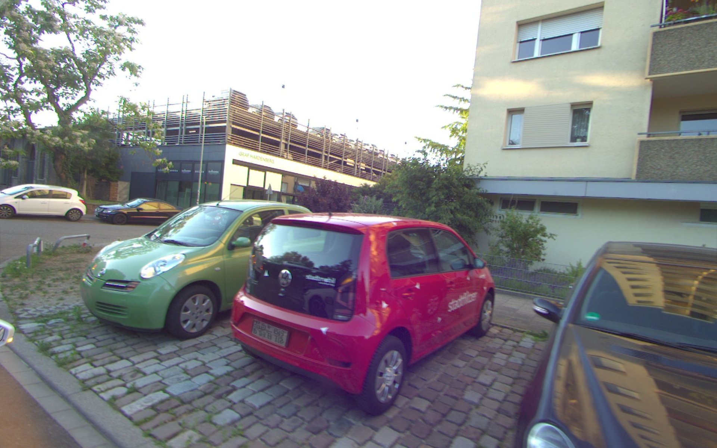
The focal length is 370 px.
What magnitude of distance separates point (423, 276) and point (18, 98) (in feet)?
71.5

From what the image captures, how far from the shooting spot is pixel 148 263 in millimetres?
4006

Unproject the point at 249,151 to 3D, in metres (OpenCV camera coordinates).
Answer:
(-8.67, -6.23, 28.90)

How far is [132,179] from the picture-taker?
3439 cm

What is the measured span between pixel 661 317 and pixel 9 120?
23.9 m

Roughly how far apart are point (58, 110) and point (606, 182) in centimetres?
2585

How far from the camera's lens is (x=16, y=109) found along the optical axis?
16927mm

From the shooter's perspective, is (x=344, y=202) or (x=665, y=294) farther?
(x=344, y=202)

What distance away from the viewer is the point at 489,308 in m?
4.81

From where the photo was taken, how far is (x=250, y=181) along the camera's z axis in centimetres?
2943

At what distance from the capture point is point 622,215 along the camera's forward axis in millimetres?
10309

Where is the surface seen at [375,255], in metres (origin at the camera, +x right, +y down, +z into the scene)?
(0.11, 0.16, 2.82)

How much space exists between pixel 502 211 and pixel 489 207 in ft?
2.34

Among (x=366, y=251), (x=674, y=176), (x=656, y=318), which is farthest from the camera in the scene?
(x=674, y=176)

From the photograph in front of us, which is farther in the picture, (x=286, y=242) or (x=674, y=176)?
(x=674, y=176)

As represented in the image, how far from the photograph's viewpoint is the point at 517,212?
12006 mm

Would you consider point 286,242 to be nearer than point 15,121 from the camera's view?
Yes

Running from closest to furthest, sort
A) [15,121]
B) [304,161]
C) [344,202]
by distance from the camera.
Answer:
[344,202] → [15,121] → [304,161]

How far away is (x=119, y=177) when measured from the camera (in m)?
30.6

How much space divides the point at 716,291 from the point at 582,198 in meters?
9.63

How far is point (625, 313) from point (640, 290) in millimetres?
229

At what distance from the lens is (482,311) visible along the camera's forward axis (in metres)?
4.59

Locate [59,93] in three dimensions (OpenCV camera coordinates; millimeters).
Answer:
(-15545, -7015, 19090)
